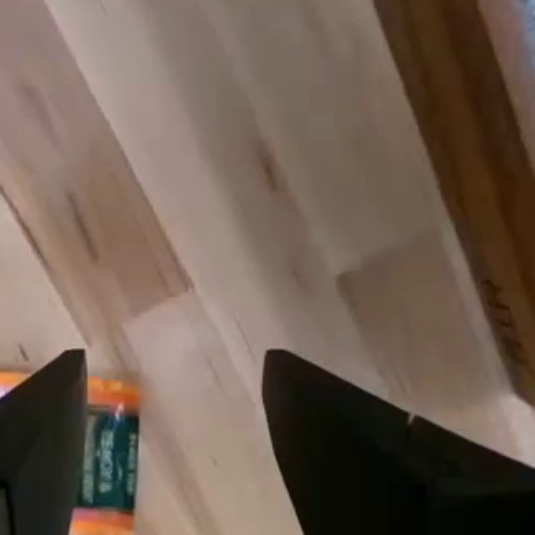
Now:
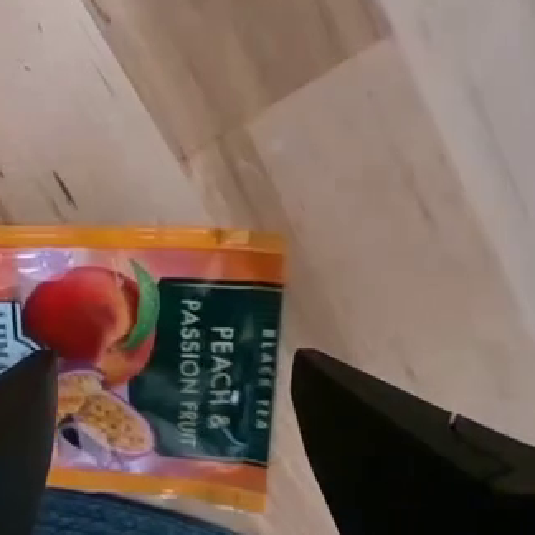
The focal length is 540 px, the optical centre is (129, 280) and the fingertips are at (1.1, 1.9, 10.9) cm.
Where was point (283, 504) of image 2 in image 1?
out of view
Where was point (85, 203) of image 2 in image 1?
[34, 362]
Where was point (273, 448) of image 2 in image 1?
[136, 503]
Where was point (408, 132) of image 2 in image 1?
[206, 336]
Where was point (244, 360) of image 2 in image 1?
[119, 452]
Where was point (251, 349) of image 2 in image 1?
[123, 445]
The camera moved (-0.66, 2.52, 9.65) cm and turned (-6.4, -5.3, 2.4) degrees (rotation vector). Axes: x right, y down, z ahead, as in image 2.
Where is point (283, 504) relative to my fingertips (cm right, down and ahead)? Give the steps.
In image 1: out of view, so can't triangulate
Depth ≈ 13.7 cm
Right of the camera = (x − centre x) × depth ÷ focal length = (283 − 129) × 13.7 ÷ 540 = 3.9 cm
Down from the camera = (y − centre y) × depth ÷ focal length = (504 − 280) × 13.7 ÷ 540 = 5.7 cm
From the fingertips = (right, down, depth) − fingertips = (3.9, 5.7, 13.7) − (1.1, 1.9, 10.9) = (2.8, 3.8, 2.8) cm
Between the fingers? no
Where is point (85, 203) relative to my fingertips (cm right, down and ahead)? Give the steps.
In image 1: (34, 362)
Lens distortion: small
Corrected for the turn = (34, 362) rotated by (6.4, 5.3, -2.4) degrees = (88, 303)
Parallax in y = 303 − 203 = 100 px
Pixels from centre = 303 − 280 = 23 px
Depth = (focal length × move down − pixels from centre × move ahead) ÷ parallax = (540 × 2.52 − 23 × 9.65) ÷ 100 = (1360.8 − 221.95) ÷ 100 = 1138.85 ÷ 100 = 11.4 cm
Right of the camera = (x − centre x) × depth ÷ focal length = (85 − 129) × 11.4 ÷ 540 = -0.9 cm
Down from the camera = (y − centre y) × depth ÷ focal length = (203 − 280) × 11.4 ÷ 540 = -1.6 cm
From the fingertips = (right, down, depth) − fingertips = (-0.9, -1.6, 11.4) − (1.1, 1.9, 10.9) = (-2.0, -3.5, 0.5) cm
Between the fingers? no
